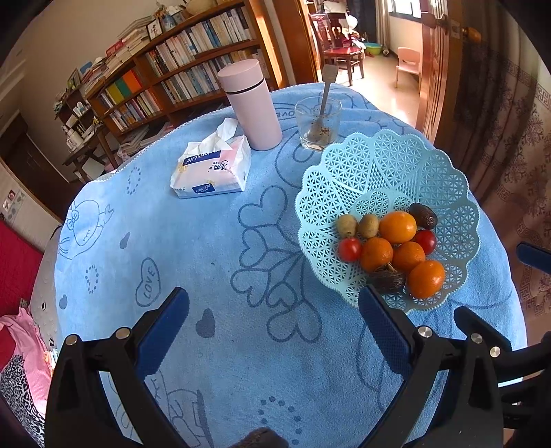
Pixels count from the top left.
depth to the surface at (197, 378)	201 mm
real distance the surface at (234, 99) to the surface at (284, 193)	162 mm
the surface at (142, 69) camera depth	898 mm
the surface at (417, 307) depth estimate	152 mm
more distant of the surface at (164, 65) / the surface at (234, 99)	the surface at (164, 65)
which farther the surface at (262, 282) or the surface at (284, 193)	the surface at (284, 193)
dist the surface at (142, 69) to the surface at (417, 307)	1671 mm
